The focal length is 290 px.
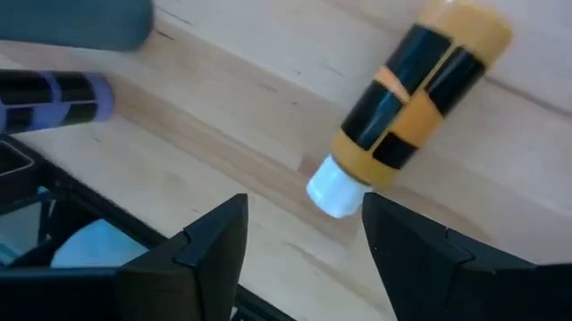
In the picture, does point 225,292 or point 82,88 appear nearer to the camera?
point 225,292

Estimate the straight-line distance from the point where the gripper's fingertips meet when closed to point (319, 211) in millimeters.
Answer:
62

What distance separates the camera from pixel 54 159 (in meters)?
0.231

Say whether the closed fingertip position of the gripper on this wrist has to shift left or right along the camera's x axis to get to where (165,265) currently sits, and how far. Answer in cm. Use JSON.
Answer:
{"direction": "left", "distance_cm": 3.4}

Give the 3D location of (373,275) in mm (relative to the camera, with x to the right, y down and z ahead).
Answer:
(52, 69, 169)

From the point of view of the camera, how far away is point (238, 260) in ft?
0.298

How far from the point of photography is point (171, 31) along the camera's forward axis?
169 mm

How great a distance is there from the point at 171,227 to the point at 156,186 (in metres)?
0.032

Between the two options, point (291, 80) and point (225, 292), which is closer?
point (225, 292)

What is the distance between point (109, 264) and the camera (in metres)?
0.239

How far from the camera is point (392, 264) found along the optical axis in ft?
0.276

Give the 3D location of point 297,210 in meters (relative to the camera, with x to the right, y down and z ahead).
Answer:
(0.007, 0.032, 0.173)

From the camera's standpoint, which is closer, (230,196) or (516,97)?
(516,97)

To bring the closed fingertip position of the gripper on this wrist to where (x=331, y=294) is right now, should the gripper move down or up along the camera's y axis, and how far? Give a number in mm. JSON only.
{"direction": "down", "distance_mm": 67}

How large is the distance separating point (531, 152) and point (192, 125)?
17.6 cm

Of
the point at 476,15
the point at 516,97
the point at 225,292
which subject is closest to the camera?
the point at 225,292

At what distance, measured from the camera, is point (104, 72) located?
19.2 centimetres

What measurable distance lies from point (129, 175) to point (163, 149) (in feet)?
0.132

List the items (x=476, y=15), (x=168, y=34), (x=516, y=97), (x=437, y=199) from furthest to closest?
(x=168, y=34), (x=437, y=199), (x=516, y=97), (x=476, y=15)

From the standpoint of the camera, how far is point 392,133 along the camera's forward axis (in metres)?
0.113

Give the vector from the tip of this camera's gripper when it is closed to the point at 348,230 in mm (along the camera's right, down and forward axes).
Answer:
(26, 23, 57)

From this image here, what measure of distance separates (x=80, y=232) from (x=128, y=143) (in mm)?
101

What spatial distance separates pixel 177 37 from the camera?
0.554ft

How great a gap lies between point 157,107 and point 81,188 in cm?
10.6

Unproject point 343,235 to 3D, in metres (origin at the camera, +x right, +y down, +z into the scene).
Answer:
(0.034, 0.045, 0.168)

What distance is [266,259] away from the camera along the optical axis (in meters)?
0.190
